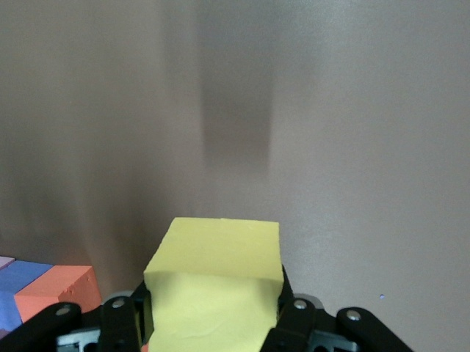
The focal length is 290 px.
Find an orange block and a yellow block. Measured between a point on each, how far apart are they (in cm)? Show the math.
Orange block: pixel (66, 282), depth ≈ 33.9 cm
Yellow block: pixel (213, 275), depth ≈ 12.2 cm
Difference in the image plane ≈ 21.2 cm
Depth difference = 33.9 - 12.2 = 21.7 cm
Total distance = √(difference in the image plane² + depth difference²) = √(21.2² + 21.7²) = 30.3 cm
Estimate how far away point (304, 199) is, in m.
0.294
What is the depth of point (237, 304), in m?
0.124
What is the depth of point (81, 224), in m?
0.354
